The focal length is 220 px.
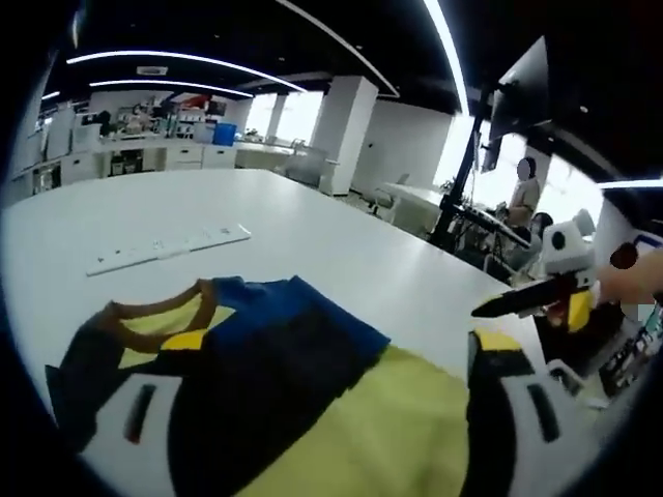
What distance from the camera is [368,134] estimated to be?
15.686 feet

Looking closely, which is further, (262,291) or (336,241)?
(336,241)

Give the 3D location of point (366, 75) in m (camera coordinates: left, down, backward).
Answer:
(-0.520, -3.385, -3.402)

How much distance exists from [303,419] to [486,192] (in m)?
4.659

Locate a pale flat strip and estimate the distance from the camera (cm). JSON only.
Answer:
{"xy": [171, 249], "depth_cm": 25.4}

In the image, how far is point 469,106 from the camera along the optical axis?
314.3cm

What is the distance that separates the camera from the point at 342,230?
20.03 inches

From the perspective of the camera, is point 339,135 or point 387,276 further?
point 339,135

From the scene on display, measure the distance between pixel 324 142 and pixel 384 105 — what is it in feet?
6.229

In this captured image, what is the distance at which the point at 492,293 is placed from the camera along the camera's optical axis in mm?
416

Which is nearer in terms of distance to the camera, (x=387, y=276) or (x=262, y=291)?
(x=262, y=291)

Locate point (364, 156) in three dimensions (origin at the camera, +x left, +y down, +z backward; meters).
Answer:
(-0.575, -2.098, -4.964)

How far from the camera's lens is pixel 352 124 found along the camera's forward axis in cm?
386.9

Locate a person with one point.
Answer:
(523, 197)

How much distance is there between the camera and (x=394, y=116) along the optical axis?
4.385 meters

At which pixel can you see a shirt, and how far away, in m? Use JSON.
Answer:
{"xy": [280, 382], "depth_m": 0.144}

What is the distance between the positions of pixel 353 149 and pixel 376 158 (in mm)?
799

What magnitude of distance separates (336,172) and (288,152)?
152.9 centimetres

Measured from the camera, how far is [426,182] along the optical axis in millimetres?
4386

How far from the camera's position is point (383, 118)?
451.8cm
